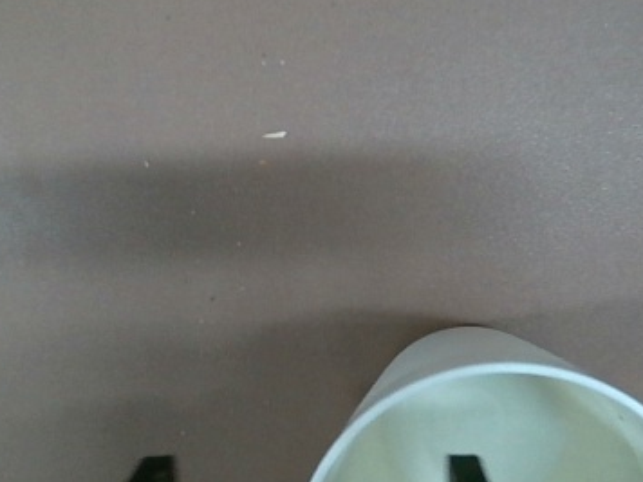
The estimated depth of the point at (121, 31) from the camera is 20 cm.
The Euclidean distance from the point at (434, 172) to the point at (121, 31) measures 10 cm.
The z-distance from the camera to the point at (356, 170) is 20 cm.
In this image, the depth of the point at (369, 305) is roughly 20 cm.
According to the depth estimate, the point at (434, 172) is 20 cm from the camera.
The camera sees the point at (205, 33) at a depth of 20 cm.
